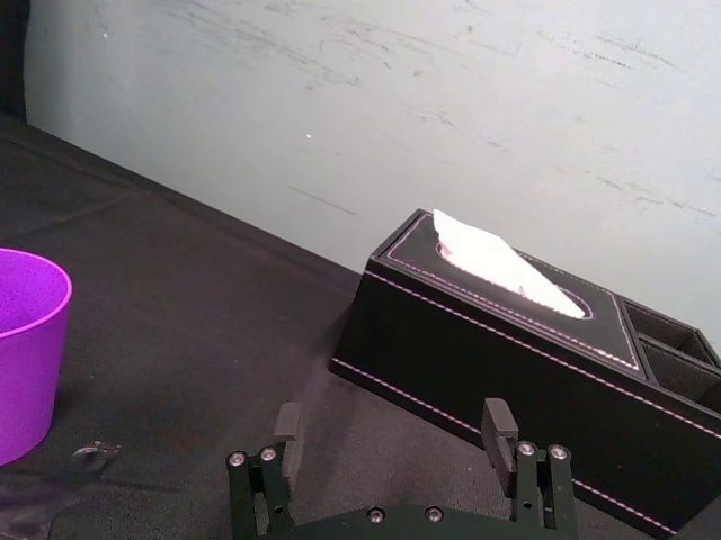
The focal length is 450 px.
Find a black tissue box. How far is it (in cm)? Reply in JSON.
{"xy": [507, 372], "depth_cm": 26.5}
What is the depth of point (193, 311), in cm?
32.3
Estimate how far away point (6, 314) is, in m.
0.208
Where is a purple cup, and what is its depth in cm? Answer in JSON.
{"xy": [21, 349], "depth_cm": 16.4}
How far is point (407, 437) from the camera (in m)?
0.284
